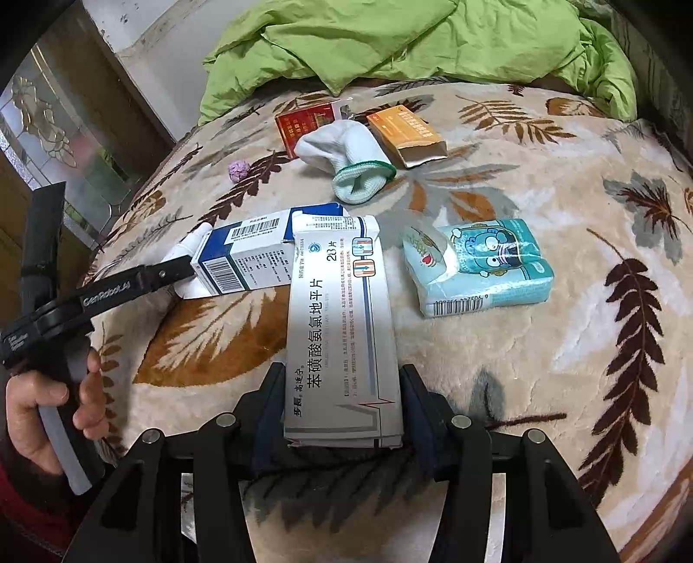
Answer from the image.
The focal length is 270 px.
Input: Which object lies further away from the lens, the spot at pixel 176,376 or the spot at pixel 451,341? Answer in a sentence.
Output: In this photo, of the spot at pixel 176,376 and the spot at pixel 451,341, the more distant one is the spot at pixel 176,376.
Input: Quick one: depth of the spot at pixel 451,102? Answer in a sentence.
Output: Relative to the camera, the spot at pixel 451,102 sits at a depth of 269 mm.
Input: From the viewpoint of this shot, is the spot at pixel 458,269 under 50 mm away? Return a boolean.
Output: False
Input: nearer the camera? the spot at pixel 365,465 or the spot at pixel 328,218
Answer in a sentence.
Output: Of the spot at pixel 365,465 and the spot at pixel 328,218, the shallower in depth is the spot at pixel 365,465.
